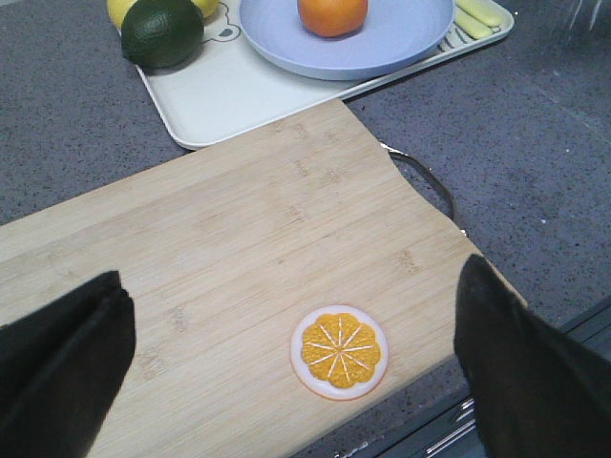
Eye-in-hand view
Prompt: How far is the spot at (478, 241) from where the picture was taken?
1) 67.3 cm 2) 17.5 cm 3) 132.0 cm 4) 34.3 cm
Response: 4) 34.3 cm

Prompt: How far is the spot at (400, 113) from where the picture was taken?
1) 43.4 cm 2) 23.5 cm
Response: 1) 43.4 cm

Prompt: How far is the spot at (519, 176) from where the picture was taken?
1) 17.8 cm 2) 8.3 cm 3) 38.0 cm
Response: 3) 38.0 cm

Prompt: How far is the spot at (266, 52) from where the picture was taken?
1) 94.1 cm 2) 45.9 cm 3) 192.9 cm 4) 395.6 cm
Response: 2) 45.9 cm

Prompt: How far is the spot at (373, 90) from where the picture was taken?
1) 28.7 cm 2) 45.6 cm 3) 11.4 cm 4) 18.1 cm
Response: 2) 45.6 cm

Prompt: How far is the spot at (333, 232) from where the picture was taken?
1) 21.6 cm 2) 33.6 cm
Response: 2) 33.6 cm

